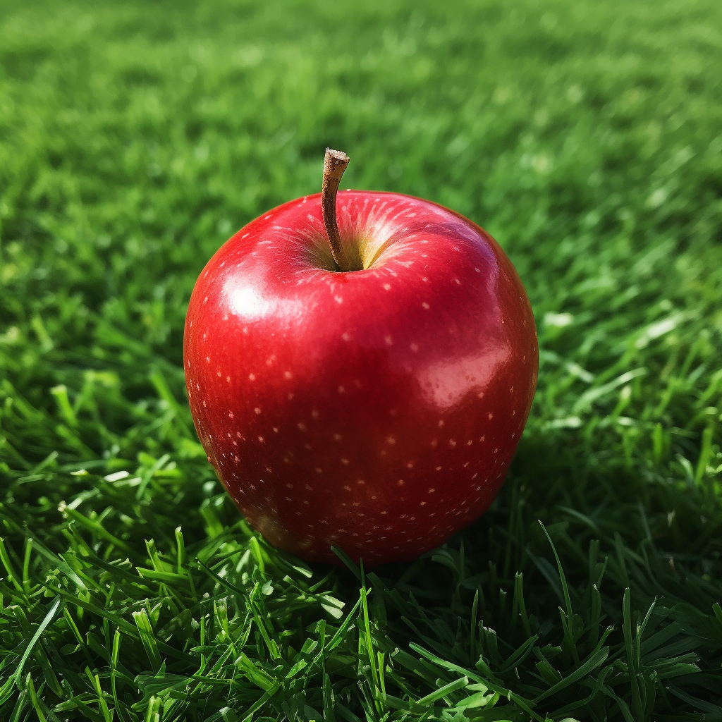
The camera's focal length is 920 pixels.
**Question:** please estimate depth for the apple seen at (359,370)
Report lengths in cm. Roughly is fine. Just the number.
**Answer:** 19

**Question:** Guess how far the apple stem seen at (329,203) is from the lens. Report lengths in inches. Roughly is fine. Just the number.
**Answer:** 8

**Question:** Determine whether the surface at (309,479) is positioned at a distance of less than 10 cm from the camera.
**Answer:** No.

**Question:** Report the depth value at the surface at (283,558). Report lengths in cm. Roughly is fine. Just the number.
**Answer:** 23

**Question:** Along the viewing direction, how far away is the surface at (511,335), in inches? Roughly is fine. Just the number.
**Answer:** 8

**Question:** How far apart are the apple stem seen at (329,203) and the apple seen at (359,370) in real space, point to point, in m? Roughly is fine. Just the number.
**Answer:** 0.04

